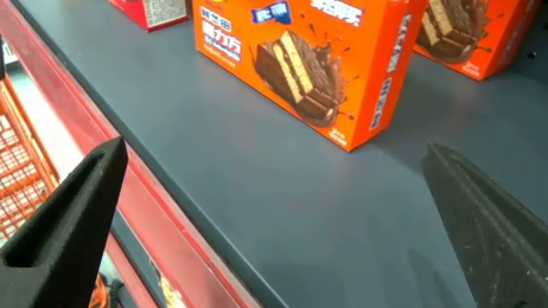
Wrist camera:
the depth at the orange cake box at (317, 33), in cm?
21.6
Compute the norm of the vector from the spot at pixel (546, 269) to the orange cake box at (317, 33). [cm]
16.6
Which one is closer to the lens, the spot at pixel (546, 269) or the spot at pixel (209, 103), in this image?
spot at pixel (546, 269)
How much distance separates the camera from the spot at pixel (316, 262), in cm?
19.0
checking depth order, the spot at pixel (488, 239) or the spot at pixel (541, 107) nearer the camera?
spot at pixel (488, 239)
